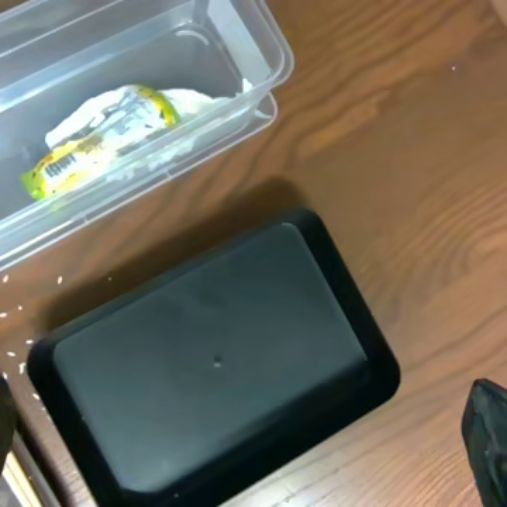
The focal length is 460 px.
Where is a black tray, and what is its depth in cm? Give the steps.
Location: (213, 372)
Endpoints: (70, 452), (361, 297)
Apparent size = √((361 − 70)² + (452 − 297)²) = 330 px
Actual size ≈ 28.1 cm
Distance from the camera = focal length × actual size ÷ apparent size = 460 × 28.1 ÷ 330 = 39.2 cm
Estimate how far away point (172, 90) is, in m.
0.402
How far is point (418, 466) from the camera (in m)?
0.427
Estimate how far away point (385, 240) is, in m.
0.441
